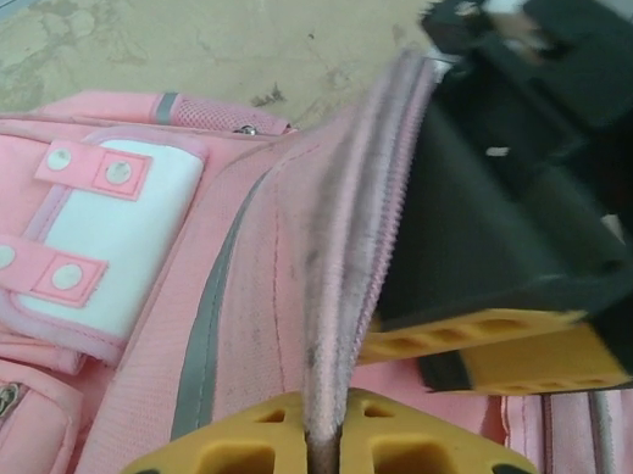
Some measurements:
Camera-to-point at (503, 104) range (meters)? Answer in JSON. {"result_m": 0.103}
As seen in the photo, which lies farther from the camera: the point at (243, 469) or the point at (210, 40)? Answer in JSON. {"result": "point at (210, 40)"}
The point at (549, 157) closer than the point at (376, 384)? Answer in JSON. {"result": true}
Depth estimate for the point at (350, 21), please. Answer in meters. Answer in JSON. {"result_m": 0.477}
